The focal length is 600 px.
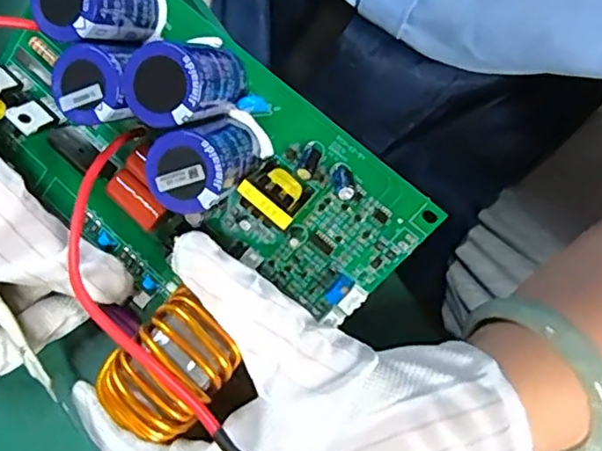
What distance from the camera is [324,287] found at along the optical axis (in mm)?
258

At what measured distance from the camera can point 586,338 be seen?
27.7 centimetres

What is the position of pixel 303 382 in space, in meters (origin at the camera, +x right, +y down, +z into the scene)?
(-0.002, 0.056, 0.229)

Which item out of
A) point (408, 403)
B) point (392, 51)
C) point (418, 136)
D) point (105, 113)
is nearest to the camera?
point (105, 113)

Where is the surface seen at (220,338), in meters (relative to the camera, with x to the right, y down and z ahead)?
(-0.032, 0.041, 0.227)

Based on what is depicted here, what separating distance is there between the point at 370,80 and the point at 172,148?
26.0cm

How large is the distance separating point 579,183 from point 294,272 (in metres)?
0.249

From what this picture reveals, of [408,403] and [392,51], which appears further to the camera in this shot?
[392,51]

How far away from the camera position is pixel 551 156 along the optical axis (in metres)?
0.441

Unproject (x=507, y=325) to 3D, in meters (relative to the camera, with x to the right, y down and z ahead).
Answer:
(0.085, 0.041, 0.288)

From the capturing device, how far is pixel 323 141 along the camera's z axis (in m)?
0.242

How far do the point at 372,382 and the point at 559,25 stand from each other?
0.190 m

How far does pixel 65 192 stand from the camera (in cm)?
27.3

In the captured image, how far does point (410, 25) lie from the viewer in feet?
1.110

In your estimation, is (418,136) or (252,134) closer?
(252,134)

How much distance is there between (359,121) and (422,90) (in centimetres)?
5.0

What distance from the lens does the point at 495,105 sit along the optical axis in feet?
1.496

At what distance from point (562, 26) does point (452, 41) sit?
0.178 ft

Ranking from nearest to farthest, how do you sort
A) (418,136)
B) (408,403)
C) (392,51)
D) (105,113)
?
(105,113) < (408,403) < (392,51) < (418,136)

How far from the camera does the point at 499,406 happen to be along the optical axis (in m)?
0.252

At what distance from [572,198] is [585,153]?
0.035 metres

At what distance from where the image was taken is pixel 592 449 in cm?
27.8
